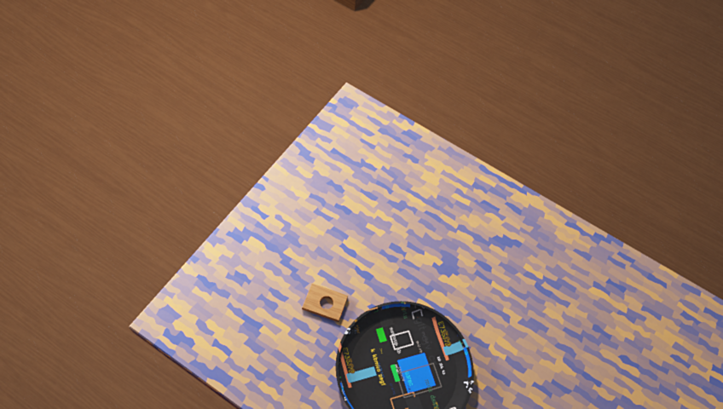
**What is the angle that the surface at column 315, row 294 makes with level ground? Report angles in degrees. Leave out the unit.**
0

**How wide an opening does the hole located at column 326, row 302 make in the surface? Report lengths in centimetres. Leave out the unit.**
2.2

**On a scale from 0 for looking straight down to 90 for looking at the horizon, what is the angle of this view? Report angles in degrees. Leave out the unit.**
29

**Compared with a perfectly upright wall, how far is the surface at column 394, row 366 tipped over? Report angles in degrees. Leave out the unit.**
90

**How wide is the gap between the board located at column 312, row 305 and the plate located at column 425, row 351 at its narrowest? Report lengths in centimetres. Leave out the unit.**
2.2

